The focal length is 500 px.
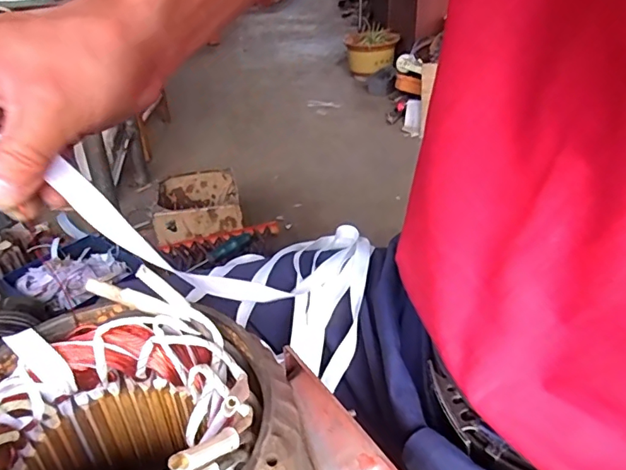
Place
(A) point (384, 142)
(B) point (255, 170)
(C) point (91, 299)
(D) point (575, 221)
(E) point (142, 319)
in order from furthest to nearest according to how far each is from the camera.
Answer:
(A) point (384, 142) > (B) point (255, 170) > (C) point (91, 299) > (E) point (142, 319) > (D) point (575, 221)

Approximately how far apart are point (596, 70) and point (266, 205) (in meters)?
1.31

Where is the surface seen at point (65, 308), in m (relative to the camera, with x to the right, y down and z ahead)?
(-0.547, 0.163, 1.087)

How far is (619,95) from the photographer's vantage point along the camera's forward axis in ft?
0.68

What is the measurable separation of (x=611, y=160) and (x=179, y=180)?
3.530ft

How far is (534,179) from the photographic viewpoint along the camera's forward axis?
0.27m

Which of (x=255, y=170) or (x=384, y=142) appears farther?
(x=384, y=142)

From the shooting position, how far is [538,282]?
0.28m

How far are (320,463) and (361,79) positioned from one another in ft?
7.29

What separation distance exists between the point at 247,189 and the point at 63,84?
1329 millimetres

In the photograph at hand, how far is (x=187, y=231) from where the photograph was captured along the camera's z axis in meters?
1.06

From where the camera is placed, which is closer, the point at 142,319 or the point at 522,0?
the point at 522,0

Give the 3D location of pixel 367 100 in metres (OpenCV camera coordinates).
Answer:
(0.236, -0.586, 2.178)

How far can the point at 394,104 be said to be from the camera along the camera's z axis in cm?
208.6

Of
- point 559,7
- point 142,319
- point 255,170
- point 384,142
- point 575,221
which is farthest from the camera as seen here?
point 384,142

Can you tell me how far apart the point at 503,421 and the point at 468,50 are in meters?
0.22

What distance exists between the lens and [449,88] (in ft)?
0.93

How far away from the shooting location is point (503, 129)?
0.885ft

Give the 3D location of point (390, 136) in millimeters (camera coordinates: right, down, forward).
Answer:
(291, -371, 1897)

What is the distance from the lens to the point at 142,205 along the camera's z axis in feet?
5.00

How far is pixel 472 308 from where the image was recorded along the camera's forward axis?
31.2 cm

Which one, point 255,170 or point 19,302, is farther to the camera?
point 255,170

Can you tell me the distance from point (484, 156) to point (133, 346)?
0.740 ft
